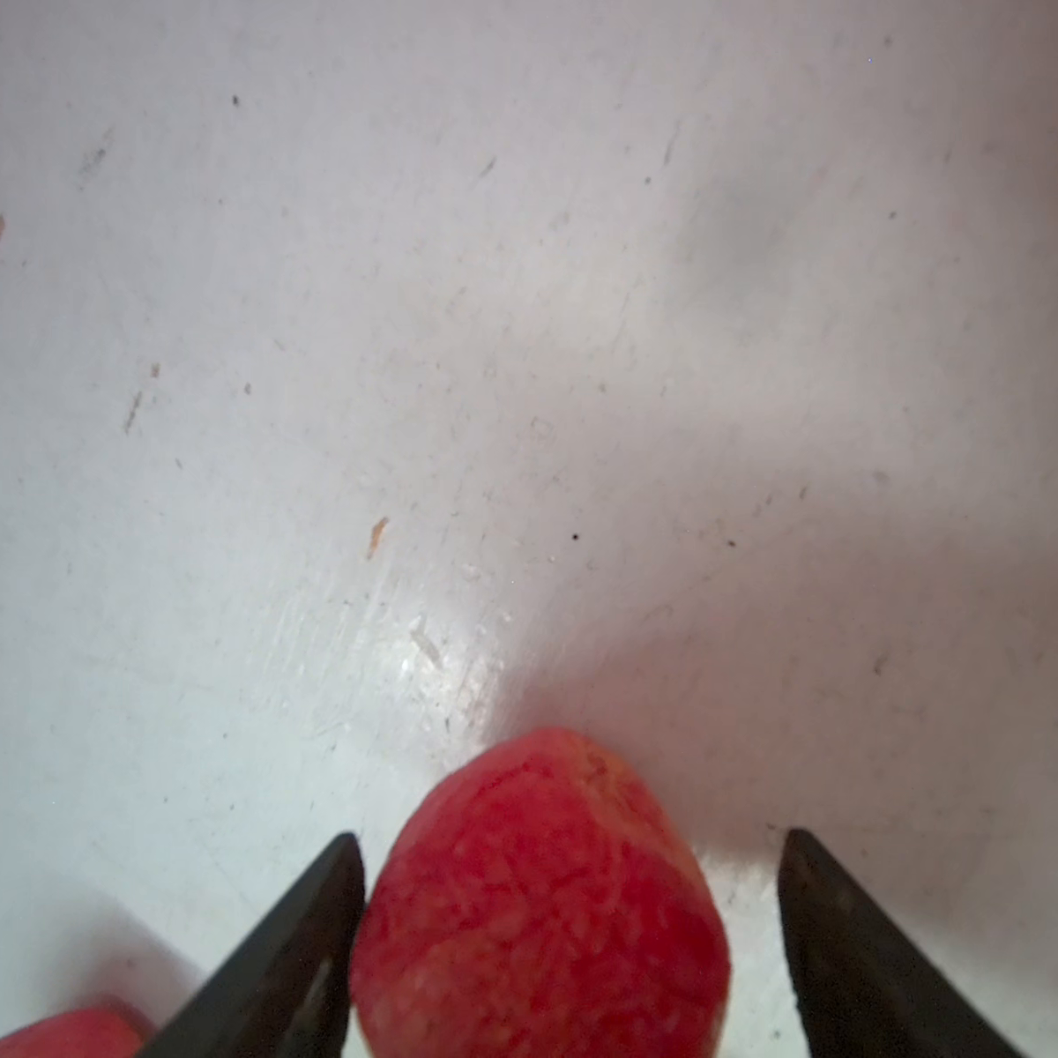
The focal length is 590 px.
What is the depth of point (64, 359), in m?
0.14
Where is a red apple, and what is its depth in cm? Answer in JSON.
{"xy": [539, 942], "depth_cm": 7.1}
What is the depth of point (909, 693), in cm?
10.2
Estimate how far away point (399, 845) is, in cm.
8.7
